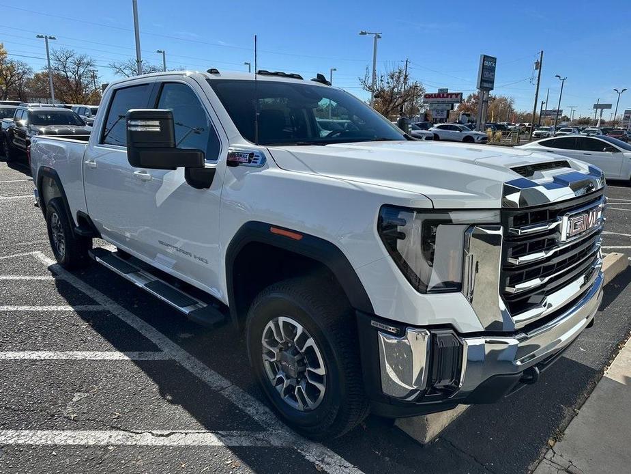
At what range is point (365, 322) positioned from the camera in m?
2.04

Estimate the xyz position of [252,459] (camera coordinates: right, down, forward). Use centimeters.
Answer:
(-33, 118, 248)

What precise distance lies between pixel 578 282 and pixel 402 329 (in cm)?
122

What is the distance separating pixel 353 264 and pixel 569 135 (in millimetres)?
15451

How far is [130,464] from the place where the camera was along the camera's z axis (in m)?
2.44

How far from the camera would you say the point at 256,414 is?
287cm

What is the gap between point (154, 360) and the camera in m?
3.49

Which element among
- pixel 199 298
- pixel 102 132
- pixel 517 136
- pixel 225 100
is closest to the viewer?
pixel 225 100

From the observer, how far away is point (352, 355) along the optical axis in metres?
2.21

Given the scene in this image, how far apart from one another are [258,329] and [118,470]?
1000mm

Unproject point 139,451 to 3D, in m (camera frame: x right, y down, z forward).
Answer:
(-0.96, 1.17, 2.54)

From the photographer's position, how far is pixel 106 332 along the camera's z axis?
12.9 feet

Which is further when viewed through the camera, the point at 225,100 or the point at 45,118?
the point at 45,118

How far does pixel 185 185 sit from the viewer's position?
3.06 m

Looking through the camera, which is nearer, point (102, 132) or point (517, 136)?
point (102, 132)

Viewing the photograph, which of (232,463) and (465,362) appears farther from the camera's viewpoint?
(232,463)

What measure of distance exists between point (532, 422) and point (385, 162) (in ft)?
6.10

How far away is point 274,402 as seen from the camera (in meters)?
2.76

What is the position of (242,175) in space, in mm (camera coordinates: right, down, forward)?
(-419, -354, 2678)

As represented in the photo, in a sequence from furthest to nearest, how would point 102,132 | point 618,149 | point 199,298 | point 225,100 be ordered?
point 618,149 > point 102,132 > point 199,298 > point 225,100

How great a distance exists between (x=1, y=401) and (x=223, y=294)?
156 centimetres

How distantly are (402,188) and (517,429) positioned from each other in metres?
1.73

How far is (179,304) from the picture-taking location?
3199 millimetres
